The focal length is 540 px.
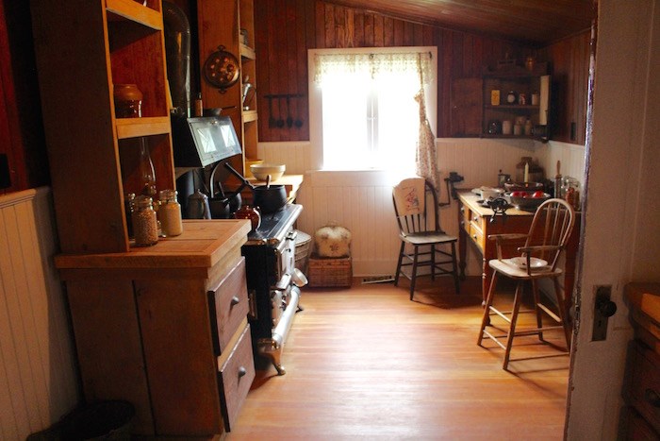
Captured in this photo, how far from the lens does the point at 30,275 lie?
5.76 feet

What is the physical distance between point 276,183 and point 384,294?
1.27 meters

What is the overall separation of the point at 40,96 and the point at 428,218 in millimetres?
3610

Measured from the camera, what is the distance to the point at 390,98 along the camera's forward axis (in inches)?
188

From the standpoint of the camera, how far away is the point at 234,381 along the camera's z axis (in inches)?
87.9

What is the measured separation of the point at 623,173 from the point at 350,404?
1.93 metres

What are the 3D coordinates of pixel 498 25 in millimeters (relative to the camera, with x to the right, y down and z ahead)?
(1276, -1472, 4105)

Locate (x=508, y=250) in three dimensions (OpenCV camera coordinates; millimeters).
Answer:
(1228, 207, 3723)

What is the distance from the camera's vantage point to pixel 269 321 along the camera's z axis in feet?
9.82

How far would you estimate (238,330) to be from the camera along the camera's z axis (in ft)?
7.79

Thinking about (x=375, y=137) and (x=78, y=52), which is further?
(x=375, y=137)

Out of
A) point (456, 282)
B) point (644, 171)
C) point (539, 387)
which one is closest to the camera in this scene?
point (644, 171)

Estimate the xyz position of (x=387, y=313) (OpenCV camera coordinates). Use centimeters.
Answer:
(43, 69, 400)

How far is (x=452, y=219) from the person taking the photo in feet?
16.0

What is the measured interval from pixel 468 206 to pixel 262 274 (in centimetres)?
203

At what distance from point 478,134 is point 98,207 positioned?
11.6ft

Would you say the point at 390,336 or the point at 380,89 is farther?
the point at 380,89

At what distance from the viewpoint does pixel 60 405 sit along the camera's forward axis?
1.90m

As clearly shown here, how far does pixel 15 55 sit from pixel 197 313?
104cm

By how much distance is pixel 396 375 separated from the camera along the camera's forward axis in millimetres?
3059

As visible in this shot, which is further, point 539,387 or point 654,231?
point 539,387

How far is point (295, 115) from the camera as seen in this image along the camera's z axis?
4770 mm

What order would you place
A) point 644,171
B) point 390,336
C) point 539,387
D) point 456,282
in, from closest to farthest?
point 644,171, point 539,387, point 390,336, point 456,282
